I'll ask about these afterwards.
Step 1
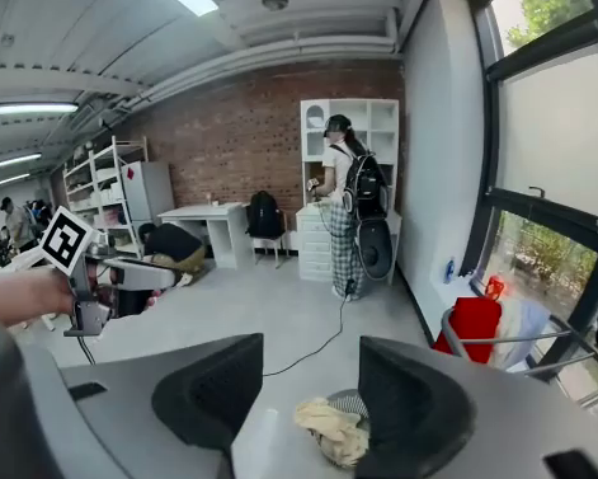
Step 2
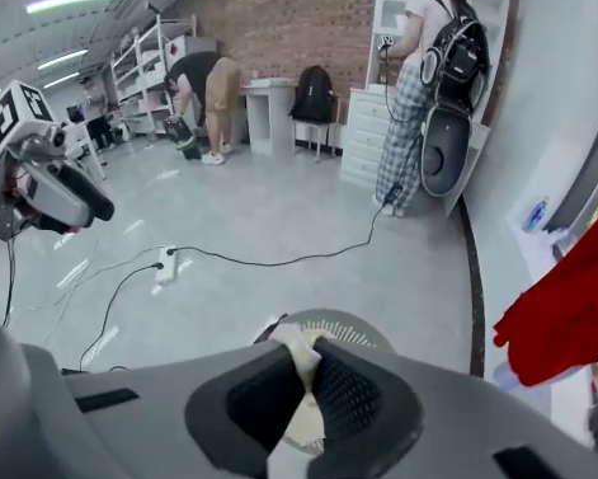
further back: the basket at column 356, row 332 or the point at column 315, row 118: point at column 315, row 118
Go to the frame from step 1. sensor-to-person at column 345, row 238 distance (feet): 4.8
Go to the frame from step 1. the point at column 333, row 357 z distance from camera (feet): 3.8
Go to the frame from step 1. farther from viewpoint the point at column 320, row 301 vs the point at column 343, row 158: point at column 320, row 301
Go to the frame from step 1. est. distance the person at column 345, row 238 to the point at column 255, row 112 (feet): 6.7
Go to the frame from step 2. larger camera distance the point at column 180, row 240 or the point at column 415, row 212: point at column 415, row 212
